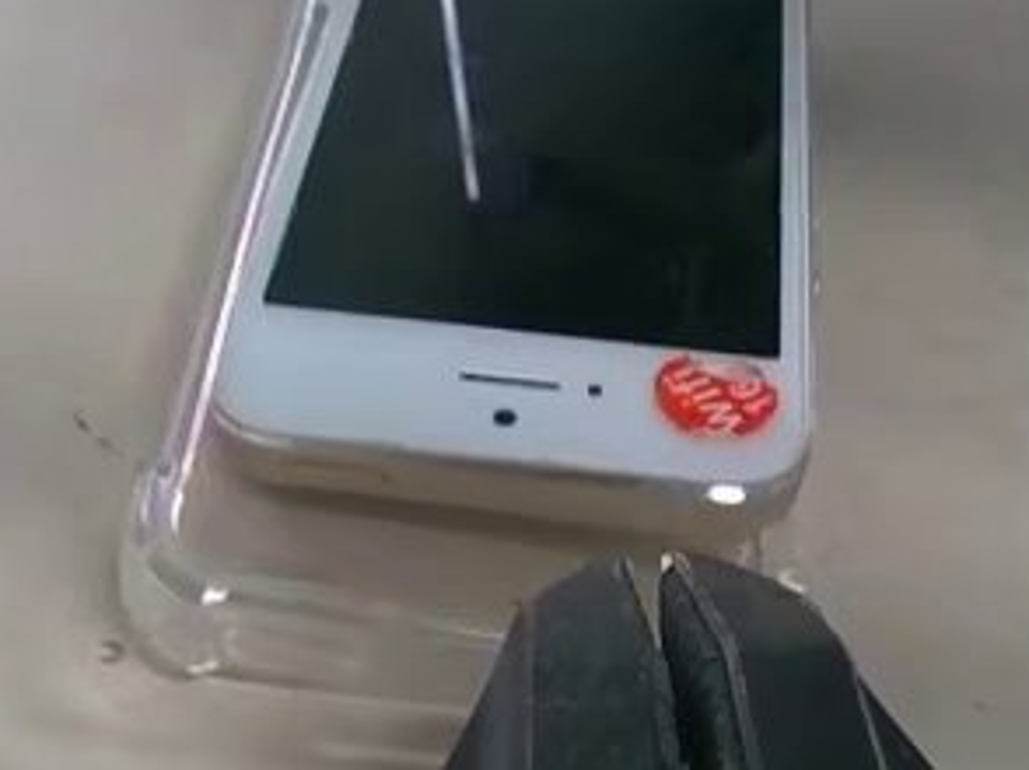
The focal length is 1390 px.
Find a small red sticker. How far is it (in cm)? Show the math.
Location: (712, 400)
Endpoints: (656, 397), (775, 397)
Size in pixels = 775 - 656 = 119 px
Physical size ≈ 1.1 cm
Depth = focal length · physical size / size in pixels = 1390 · 1.1 / 119 = 12.8 cm
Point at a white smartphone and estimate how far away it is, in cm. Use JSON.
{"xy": [502, 348], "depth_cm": 12.0}
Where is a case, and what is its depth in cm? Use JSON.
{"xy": [253, 582], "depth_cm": 11.2}
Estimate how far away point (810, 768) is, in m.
0.07
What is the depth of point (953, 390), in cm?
13.3
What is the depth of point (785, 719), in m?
0.07
